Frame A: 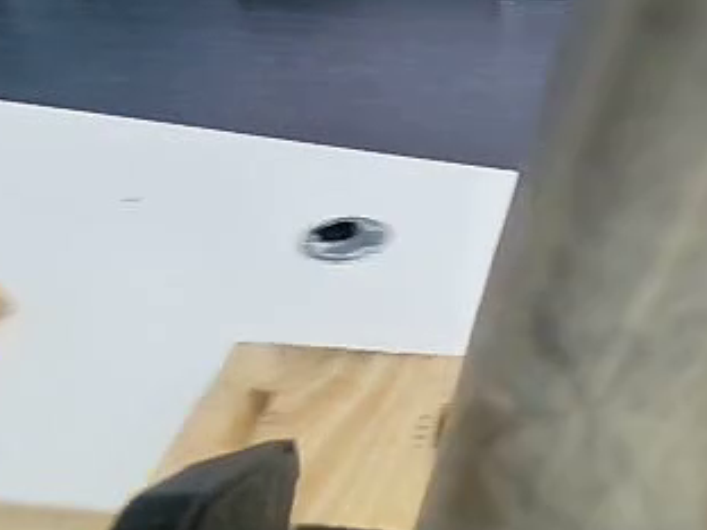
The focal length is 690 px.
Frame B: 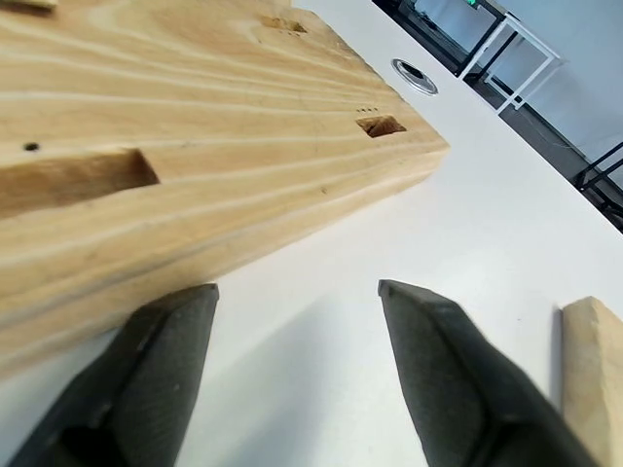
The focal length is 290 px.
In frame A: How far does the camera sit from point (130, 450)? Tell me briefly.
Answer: Depth: 310 mm.
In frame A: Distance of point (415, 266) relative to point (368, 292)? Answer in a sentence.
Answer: They're about 34 mm apart.
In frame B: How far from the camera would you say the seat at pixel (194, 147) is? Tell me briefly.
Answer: Roughly 96 mm from the viewpoint.
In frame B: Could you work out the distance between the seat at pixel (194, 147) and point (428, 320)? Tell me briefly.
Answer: Around 86 mm, point to point.
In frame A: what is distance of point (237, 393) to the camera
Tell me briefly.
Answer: 325 mm, roughly.
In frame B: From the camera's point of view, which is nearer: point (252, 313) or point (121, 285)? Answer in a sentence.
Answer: I'd say point (121, 285).
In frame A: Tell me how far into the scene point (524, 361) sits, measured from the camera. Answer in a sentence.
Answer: It's 51 mm away.
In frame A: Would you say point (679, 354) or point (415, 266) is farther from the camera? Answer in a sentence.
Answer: Point (415, 266), it's more distant.
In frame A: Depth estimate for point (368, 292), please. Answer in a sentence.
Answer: That's 375 mm.
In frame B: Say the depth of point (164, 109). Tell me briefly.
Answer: Approximately 99 mm.
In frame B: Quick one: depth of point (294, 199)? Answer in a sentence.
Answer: It's 104 mm away.
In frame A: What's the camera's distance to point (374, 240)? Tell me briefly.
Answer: Approximately 416 mm.
